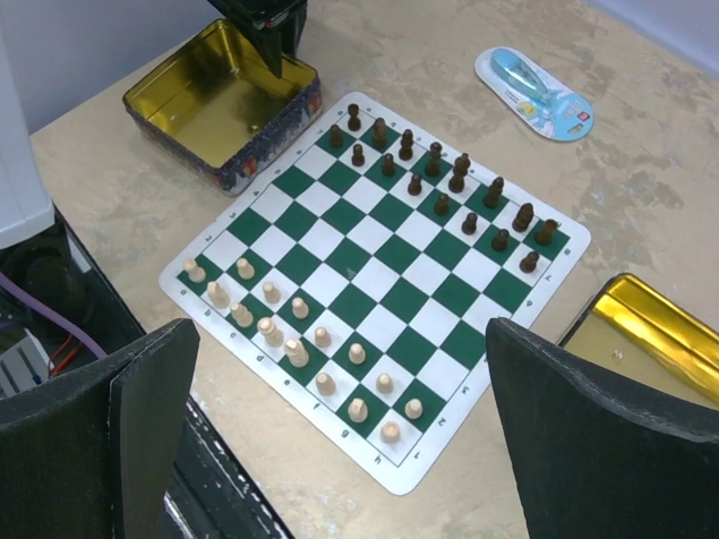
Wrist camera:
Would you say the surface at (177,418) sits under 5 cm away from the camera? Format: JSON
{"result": false}
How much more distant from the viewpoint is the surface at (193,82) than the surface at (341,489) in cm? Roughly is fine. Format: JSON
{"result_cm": 18}
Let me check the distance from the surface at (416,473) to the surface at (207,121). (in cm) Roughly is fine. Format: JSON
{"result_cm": 46}
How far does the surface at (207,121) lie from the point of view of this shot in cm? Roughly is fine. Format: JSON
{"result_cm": 60}
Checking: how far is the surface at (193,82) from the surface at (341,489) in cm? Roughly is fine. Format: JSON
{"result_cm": 51}
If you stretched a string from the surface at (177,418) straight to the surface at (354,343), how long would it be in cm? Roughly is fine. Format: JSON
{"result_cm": 33}
